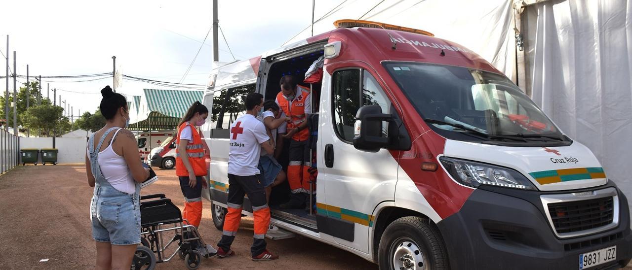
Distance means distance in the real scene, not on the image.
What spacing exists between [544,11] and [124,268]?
5994mm

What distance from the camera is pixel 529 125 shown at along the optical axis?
426 cm

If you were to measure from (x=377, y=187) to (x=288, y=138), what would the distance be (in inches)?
87.4

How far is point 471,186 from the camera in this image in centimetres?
352

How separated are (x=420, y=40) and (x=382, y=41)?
1.69 feet

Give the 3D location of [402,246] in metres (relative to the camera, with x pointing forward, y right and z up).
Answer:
(3.96, 0.70, -0.91)

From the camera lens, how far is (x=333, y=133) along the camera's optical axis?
4.80 metres

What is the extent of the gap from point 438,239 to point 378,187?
2.38 ft

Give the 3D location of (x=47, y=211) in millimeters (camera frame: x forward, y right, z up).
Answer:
(9688, -5382, -1537)

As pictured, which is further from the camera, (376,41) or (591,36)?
(591,36)

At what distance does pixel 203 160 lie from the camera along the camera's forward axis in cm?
643

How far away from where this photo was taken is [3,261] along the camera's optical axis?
19.3 ft

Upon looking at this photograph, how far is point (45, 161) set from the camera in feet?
96.6

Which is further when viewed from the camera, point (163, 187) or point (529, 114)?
point (163, 187)

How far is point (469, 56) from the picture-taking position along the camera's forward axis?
4.99m

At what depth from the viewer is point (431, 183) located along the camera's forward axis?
3727mm

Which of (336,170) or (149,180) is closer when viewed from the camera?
(149,180)

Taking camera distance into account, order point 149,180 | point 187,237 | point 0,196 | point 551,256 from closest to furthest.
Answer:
point 551,256 → point 149,180 → point 187,237 → point 0,196

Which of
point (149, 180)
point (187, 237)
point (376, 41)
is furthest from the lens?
point (187, 237)

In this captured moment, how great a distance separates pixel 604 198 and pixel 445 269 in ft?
4.57

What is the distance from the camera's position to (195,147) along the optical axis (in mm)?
6398

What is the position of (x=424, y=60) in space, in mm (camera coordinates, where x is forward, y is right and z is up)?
(4609, 1032, 708)

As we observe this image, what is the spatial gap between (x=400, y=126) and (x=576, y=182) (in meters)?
1.39
